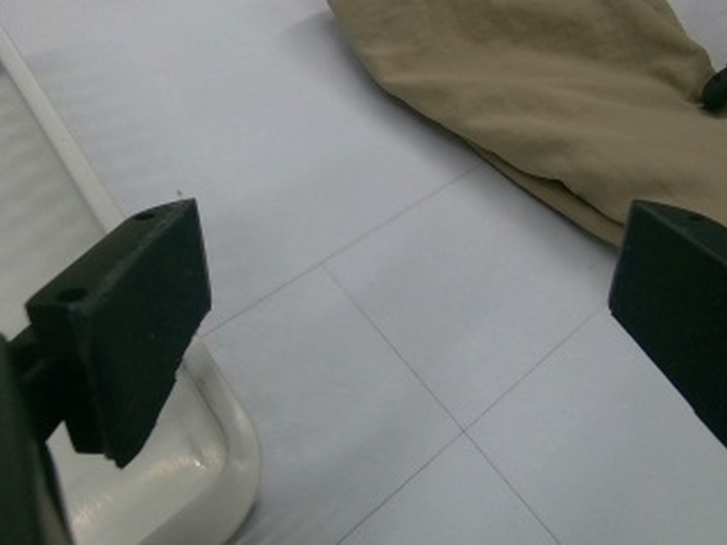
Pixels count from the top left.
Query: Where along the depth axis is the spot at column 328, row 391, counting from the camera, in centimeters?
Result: Looks like 19.1 centimeters.
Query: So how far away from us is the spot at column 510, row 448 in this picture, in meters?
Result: Roughly 0.183 meters.
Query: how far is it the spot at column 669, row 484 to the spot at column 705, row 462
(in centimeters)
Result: About 1.9 centimeters.
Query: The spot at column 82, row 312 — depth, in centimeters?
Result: Depth: 6.5 centimeters.
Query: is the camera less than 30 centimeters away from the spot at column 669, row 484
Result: yes
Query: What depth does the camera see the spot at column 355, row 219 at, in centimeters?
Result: Roughly 23.3 centimeters.
